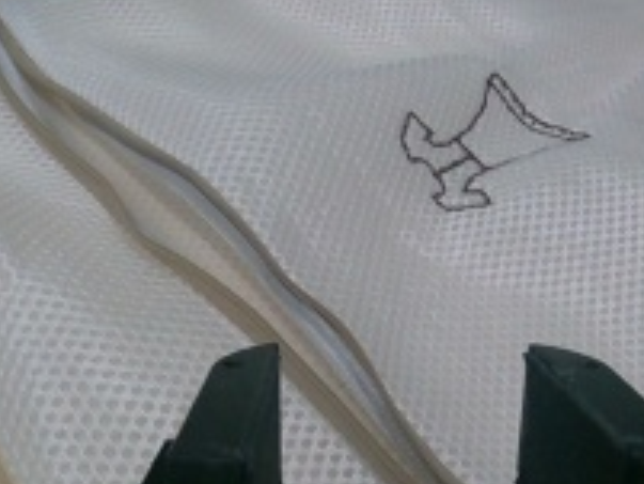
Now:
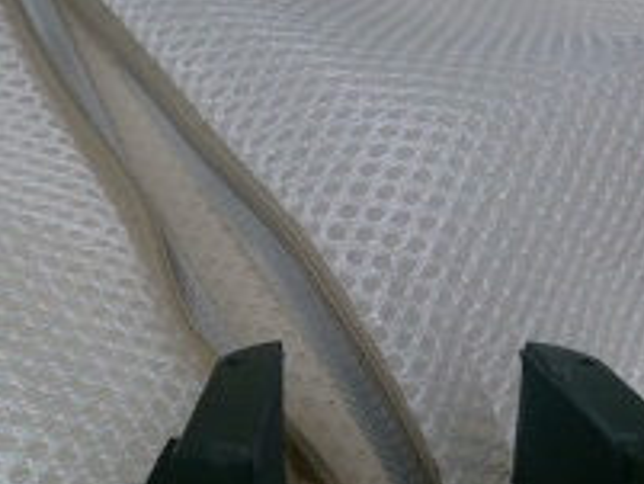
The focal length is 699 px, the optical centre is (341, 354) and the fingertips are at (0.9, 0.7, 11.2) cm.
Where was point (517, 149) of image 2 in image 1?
[315, 132]
